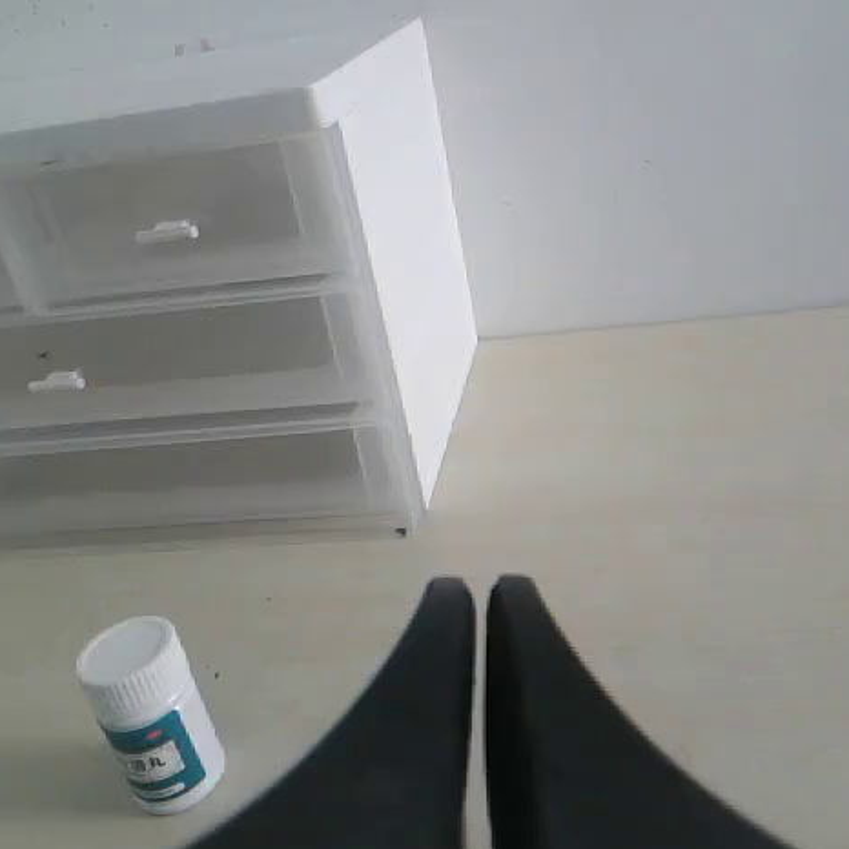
Q: What is the longest measurement of the bottle at <152, 716>, in cm? Roughly is fine. Leave out the unit.
A: 8
Q: What's the z-distance of the bottle at <152, 716> from the camera, in cm? Roughly is fine. Leave out the unit.
A: 33
